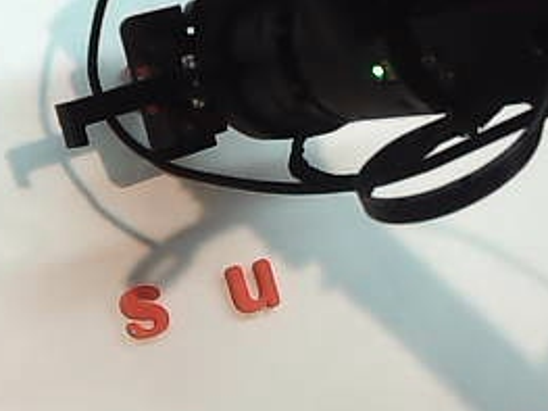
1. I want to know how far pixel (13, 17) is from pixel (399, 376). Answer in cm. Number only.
25.6
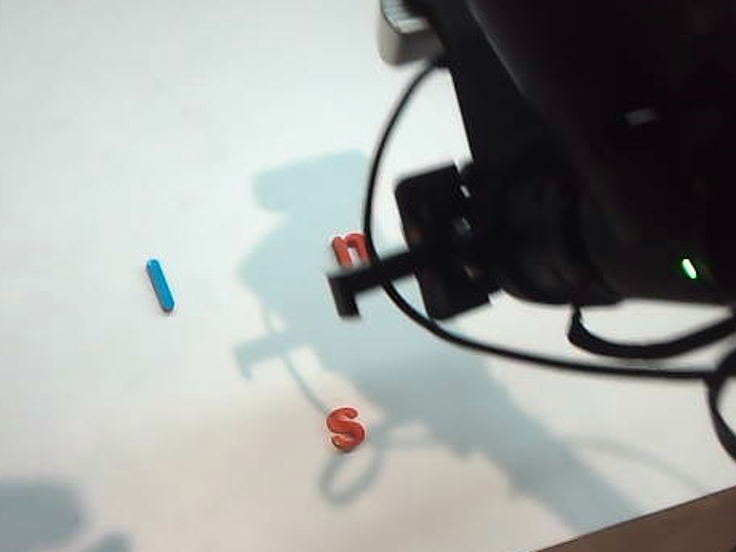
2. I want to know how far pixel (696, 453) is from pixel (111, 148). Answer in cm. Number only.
43.5
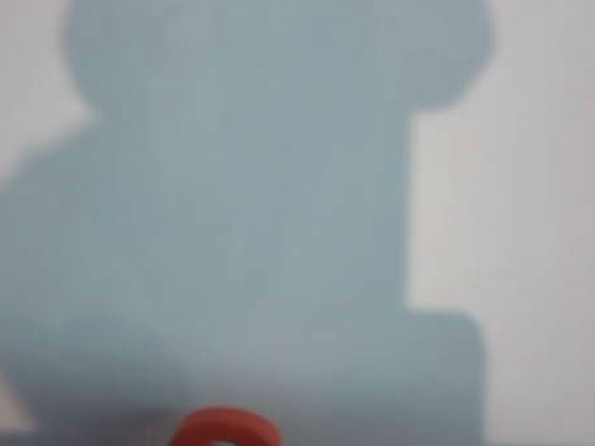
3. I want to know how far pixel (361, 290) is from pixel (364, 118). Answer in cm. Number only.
3.5
